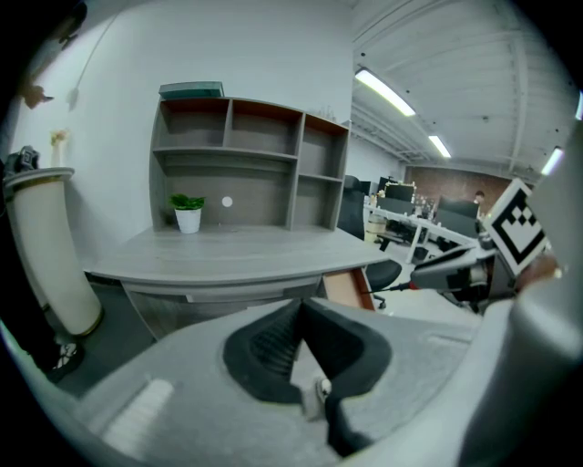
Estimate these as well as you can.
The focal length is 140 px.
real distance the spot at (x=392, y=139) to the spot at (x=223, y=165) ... 4.684 metres.
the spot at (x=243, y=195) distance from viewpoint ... 0.649 metres.
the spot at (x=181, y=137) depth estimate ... 0.451 metres.
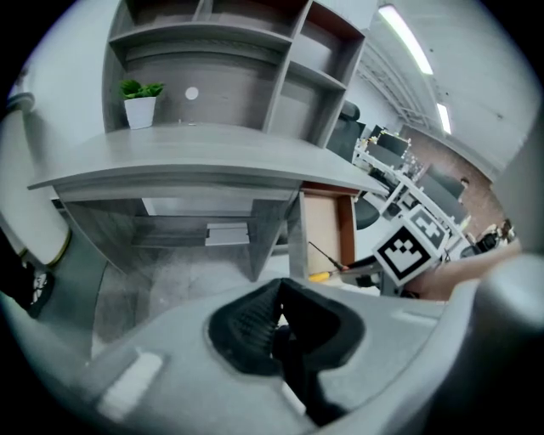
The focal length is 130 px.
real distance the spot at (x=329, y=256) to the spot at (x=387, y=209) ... 2.423 metres.
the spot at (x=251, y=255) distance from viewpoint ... 0.766 metres.
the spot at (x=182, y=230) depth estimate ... 0.514 metres.
